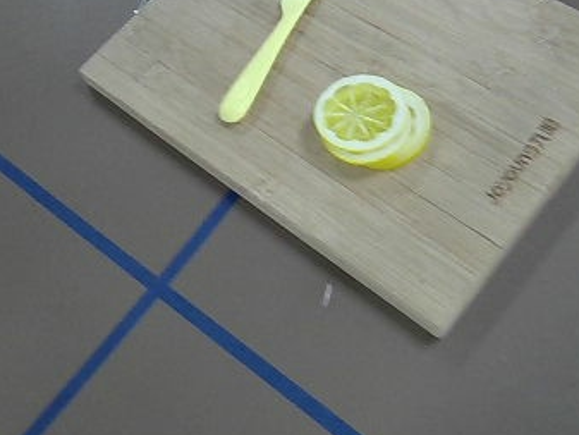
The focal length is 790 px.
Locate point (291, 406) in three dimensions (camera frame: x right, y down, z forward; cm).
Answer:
(0.1, 11.1, 47.0)

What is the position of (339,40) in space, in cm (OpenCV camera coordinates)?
(3.5, -12.6, 56.0)

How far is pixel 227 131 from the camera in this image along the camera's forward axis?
1.789ft

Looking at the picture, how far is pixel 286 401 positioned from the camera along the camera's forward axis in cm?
47.2

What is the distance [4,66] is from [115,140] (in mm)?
132

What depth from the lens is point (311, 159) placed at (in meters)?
0.52

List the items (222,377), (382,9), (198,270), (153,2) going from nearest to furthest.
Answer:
(222,377)
(198,270)
(382,9)
(153,2)

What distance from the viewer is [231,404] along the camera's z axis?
47.7 cm

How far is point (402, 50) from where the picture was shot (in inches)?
21.53

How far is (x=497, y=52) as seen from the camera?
1.747ft

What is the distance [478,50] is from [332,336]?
217mm

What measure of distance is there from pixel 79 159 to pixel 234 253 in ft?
0.48

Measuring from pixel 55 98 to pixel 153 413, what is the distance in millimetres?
261

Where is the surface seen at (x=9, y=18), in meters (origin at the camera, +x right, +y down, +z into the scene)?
(-0.233, -0.166, 0.652)

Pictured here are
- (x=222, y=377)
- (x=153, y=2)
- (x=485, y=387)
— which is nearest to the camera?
(x=485, y=387)

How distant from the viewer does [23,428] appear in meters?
0.49

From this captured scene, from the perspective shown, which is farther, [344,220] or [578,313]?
[344,220]

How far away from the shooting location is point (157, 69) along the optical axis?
1.901ft

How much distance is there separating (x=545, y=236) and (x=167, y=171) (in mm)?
256

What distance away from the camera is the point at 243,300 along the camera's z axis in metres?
0.51

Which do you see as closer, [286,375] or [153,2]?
[286,375]

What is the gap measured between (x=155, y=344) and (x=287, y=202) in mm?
123
